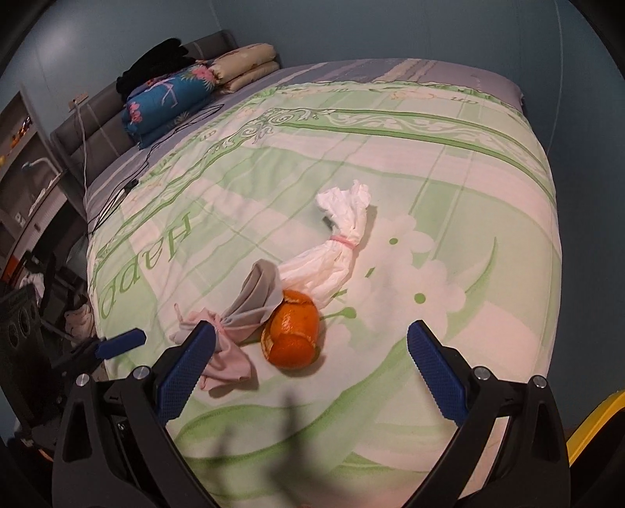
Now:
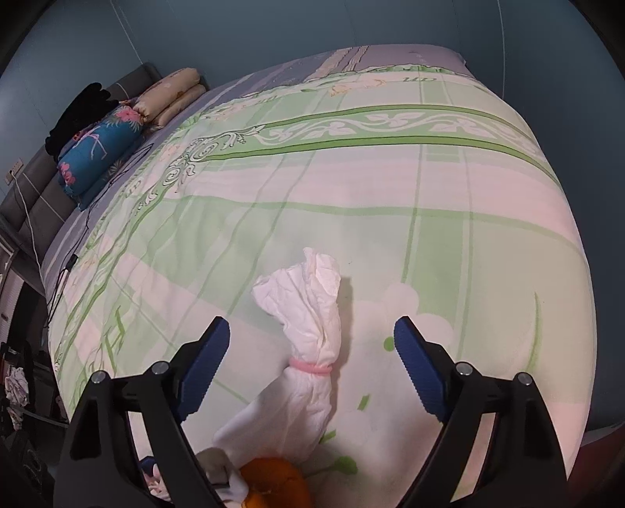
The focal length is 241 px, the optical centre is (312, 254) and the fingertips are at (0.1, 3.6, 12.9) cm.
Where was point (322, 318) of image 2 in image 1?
[357, 214]
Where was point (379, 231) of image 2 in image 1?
[401, 187]
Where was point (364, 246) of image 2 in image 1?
[389, 193]
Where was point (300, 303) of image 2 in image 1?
[345, 205]
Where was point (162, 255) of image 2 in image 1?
[237, 182]
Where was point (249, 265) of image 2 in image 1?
[311, 193]
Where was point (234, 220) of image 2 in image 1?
[303, 167]
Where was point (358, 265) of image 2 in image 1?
[383, 202]
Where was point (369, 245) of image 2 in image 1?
[393, 193]
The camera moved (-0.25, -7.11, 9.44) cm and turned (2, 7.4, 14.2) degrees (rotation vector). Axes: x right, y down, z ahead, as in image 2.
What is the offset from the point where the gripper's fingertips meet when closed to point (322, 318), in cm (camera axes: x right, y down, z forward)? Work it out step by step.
Same point in image 1: (357, 214)
Lens distortion: small
Without the rotation = (357, 214) rotated by (-2, -7.4, -14.2) degrees = (316, 217)
Shift in y = 217 − 318 = -101 px
Pixels from centre = 217 − 254 = -37 px
Depth = (focal length × move down − pixels from centre × move ahead) / shift = (241 × (-7.11) − (-37) × 9.44) / (-101) = (-1713.51 − (-349.28)) / (-101) = -1364.23 / (-101) = 13.5 cm
Right of the camera = (x − centre x) × depth / focal length = (322 − 312) × 13.5 / 241 = 0.6 cm
Down from the camera = (y − centre y) × depth / focal length = (318 − 254) × 13.5 / 241 = 3.6 cm
Offset = (right, down, depth) − fingertips = (0.6, 3.6, 13.5) − (0.1, 3.6, 12.9) = (0.5, 0.0, 0.6) cm
If I closed now, would that point be between the fingertips? maybe
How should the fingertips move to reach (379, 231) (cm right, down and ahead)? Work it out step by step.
Same point in image 1: (401, 187)
Lens distortion: too large to triangulate
Estimated depth ≈ 17.7 cm
Right of the camera ≈ 5.1 cm
Down from the camera ≈ -1.7 cm
Offset = (right, down, depth) − fingertips = (5.1, -1.7, 17.7) − (0.1, 3.6, 12.9) = (5.0, -5.3, 4.8) cm
If I closed now, would that point be between the fingertips? no
